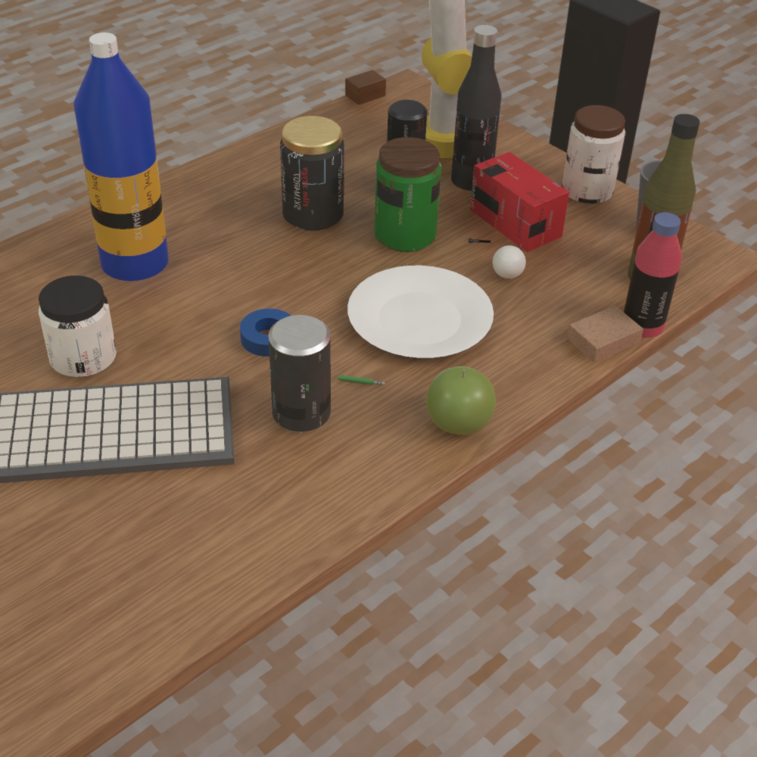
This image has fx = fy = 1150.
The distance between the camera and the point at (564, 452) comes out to 7.9ft.
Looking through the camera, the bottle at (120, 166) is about 4.5ft away.
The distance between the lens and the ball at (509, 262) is 4.8ft.
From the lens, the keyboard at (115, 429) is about 4.1ft away.
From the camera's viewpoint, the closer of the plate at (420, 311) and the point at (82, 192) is the plate at (420, 311).
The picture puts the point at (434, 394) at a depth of 4.1ft.
